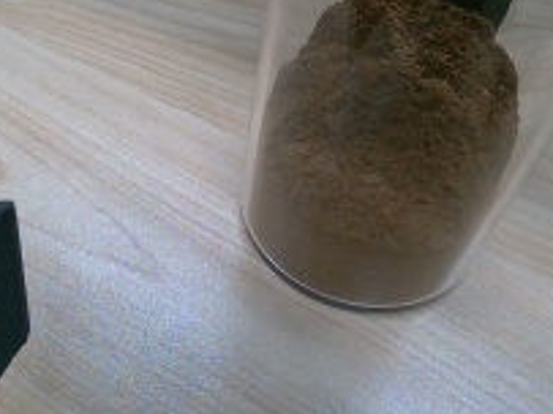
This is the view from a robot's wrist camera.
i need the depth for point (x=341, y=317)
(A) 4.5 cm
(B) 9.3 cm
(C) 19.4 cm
C

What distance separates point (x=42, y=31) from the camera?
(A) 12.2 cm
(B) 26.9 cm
B

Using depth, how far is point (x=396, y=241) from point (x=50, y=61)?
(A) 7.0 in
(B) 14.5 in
A

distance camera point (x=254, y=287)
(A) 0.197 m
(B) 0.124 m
A

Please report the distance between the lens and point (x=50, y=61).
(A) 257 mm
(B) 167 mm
A

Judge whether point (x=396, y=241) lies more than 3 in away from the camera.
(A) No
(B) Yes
B

